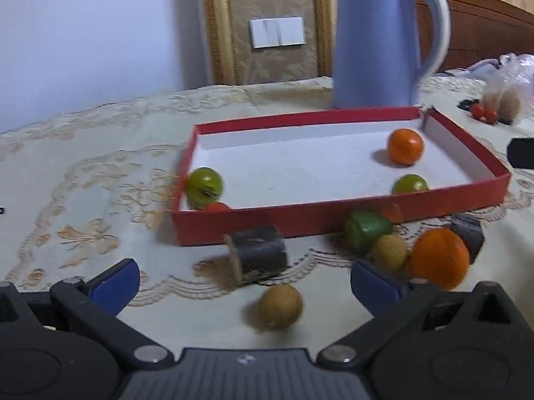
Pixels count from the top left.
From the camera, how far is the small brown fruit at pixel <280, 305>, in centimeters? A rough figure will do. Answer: 17 cm.
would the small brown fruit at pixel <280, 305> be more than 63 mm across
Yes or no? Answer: No.
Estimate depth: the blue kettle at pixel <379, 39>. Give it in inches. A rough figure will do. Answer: 16 in.
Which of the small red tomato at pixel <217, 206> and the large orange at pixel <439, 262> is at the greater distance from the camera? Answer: The small red tomato.
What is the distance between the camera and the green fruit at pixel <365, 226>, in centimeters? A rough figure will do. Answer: 21 cm.
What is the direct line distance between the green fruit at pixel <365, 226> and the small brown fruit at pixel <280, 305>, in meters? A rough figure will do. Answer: 0.08 m.
